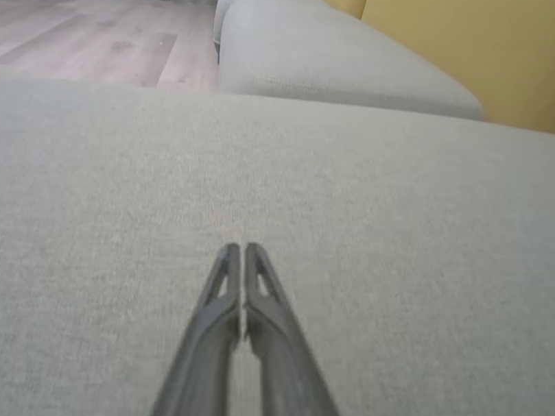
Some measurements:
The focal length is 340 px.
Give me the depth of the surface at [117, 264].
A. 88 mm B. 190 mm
B
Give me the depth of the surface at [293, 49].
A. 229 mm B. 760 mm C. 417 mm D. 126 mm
B
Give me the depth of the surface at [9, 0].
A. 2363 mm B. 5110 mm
A
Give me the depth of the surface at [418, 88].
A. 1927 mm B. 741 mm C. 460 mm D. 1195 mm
B
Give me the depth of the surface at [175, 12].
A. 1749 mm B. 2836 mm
B
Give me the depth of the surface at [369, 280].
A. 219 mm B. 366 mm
A
